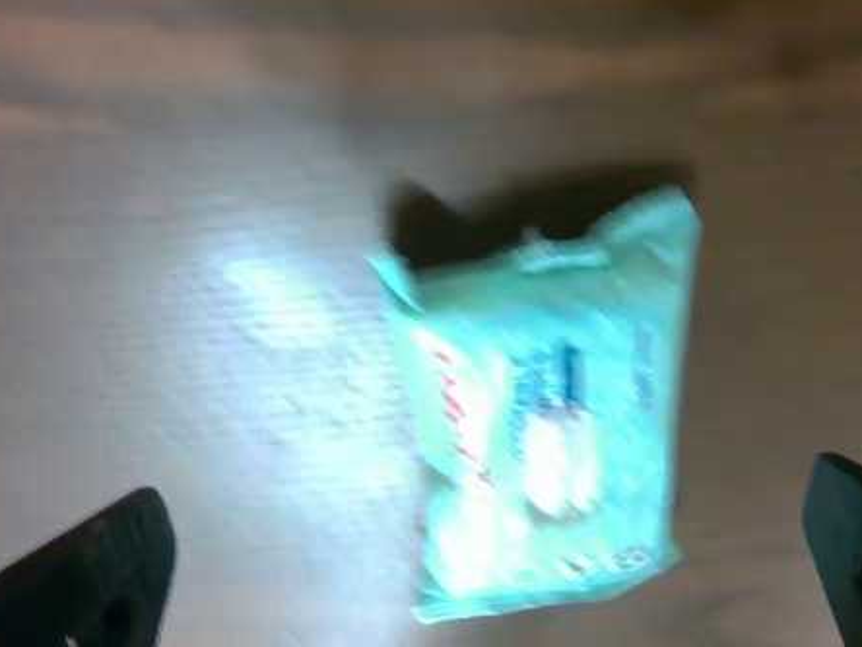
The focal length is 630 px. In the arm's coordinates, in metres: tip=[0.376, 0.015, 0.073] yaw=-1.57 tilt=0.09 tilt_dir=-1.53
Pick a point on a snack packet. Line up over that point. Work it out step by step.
Snack packet: pixel (538, 333)
Going straight down, the gripper lands at: (443, 346)
Offset right in the picture ≈ 0.022 m
Offset up in the picture ≈ 0.003 m
Picture right, in the arm's axes = (cos(yaw), sin(yaw)) = (cos(-1.57), sin(-1.57)) = (0.001, -1.000)
Picture up, in the arm's axes = (-sin(yaw), cos(yaw)) = (1.000, 0.001)
Move = offset right × picture right + offset up × picture up = 0.022 × (0.001, -1.000) + 0.003 × (1.000, 0.001) = (0.003, -0.022) m
Target = tip + move = (0.376, 0.015) + (0.003, -0.022) = (0.379, -0.007) m
Length of the move = √(0.003² + (-0.022)²) = 0.022 m
Lined up to begin with (within 0.02 m)? 0.022 ≥ 0.02, so no
